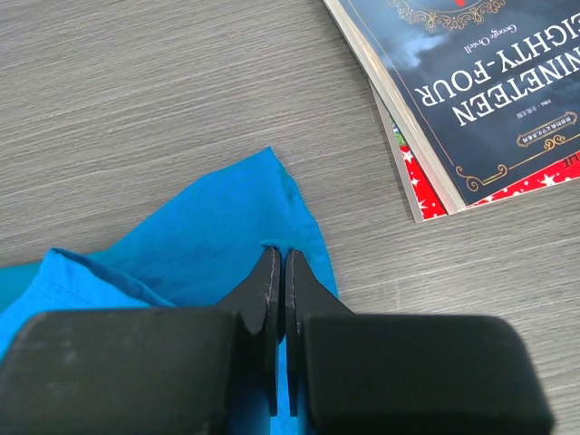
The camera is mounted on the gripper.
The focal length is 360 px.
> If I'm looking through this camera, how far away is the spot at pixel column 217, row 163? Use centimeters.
It's 26.4 centimeters away.
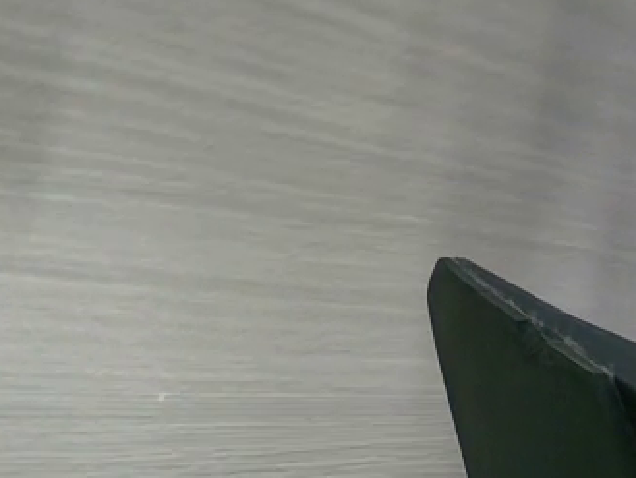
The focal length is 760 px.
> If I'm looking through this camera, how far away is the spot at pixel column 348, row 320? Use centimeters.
It's 42.9 centimeters away.
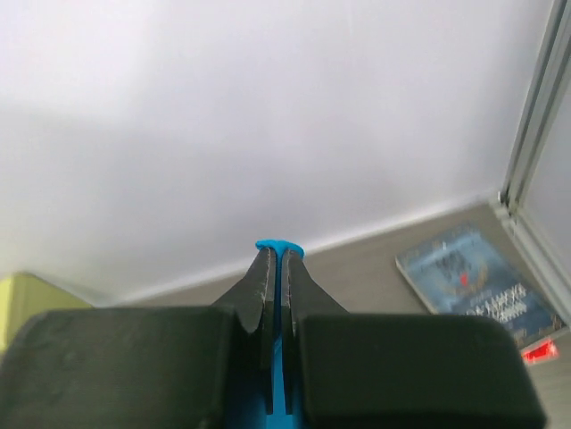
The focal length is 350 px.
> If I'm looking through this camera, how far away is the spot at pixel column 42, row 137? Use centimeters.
It's 44.9 centimeters away.
